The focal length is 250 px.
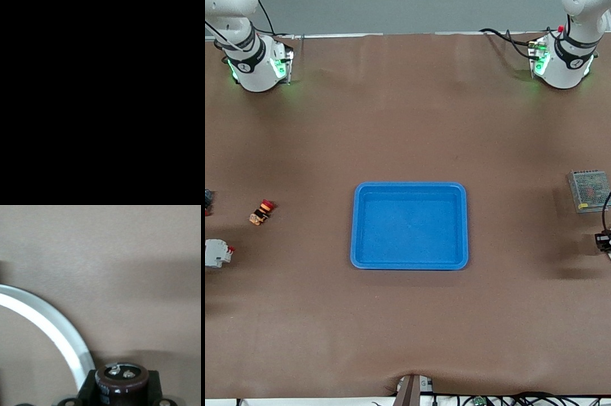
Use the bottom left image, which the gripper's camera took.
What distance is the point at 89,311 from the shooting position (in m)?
0.187

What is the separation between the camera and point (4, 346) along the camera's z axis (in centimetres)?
20.7

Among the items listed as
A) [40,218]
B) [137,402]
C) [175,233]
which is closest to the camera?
[137,402]

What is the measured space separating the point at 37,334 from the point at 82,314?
0.130 ft

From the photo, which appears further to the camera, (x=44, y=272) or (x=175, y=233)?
(x=44, y=272)

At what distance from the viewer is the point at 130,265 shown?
175 mm

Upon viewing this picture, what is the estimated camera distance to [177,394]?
0.180 meters

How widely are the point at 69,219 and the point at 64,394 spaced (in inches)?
5.17

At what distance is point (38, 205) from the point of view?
0.184 meters

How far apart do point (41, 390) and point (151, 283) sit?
0.394 ft

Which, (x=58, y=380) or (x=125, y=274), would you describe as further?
(x=58, y=380)

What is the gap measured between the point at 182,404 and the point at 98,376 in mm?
70

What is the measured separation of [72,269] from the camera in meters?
0.185

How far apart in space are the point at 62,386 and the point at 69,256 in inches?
3.90

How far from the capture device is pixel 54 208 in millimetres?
182

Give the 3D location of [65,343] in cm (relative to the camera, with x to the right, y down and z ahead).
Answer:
(-2.3, 2.6, 17.5)

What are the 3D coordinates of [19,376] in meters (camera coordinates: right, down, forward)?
(-0.063, 0.056, 0.208)

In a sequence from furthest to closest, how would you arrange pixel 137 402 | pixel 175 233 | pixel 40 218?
pixel 40 218, pixel 175 233, pixel 137 402

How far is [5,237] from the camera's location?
19.4 cm

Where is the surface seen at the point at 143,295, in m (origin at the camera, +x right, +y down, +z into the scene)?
(0.031, -0.007, 0.176)

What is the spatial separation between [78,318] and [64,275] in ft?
0.109

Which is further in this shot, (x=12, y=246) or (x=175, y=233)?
(x=12, y=246)

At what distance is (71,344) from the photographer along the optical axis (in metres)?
0.177
